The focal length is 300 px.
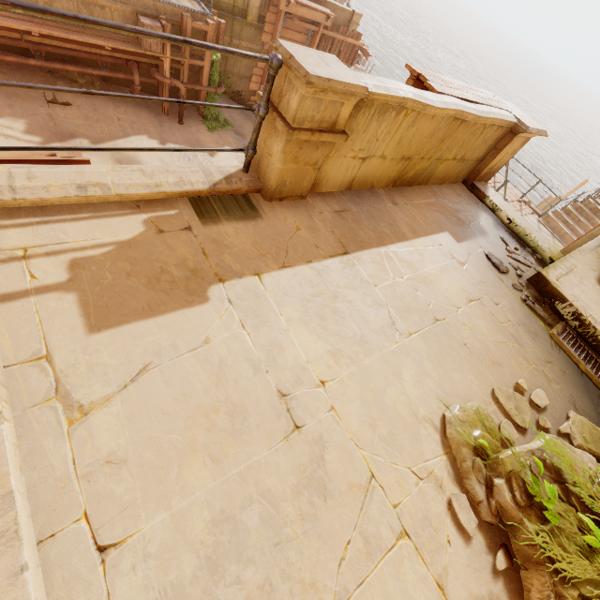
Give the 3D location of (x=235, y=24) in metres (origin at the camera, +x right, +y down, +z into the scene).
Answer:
(-2.52, -10.78, 11.75)

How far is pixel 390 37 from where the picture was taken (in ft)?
225

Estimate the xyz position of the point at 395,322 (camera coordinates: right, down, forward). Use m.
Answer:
(0.86, 0.20, 2.72)

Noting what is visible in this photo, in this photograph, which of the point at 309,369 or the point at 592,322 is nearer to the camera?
the point at 309,369

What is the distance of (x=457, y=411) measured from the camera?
2.32 meters

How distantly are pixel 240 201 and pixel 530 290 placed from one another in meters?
3.94

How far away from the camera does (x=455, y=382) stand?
2.58 metres

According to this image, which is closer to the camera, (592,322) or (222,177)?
(222,177)

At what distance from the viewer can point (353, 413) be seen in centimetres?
206

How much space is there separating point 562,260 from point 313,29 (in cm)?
1433

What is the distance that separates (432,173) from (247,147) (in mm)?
3123

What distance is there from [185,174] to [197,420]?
202 centimetres

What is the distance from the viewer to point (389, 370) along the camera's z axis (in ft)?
7.83

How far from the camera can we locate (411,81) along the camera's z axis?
3.68 meters

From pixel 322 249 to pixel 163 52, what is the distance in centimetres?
1055

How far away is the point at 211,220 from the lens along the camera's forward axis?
2578 millimetres

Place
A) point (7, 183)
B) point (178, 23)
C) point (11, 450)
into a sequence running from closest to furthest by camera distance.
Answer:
point (11, 450) < point (7, 183) < point (178, 23)

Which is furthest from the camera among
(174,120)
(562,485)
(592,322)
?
(174,120)

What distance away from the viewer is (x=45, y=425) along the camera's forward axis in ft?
4.69

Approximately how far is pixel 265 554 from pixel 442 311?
2.55m

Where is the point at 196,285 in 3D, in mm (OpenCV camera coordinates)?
(-747, -105, 2164)

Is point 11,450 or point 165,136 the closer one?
point 11,450

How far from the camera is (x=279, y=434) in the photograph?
1804 mm
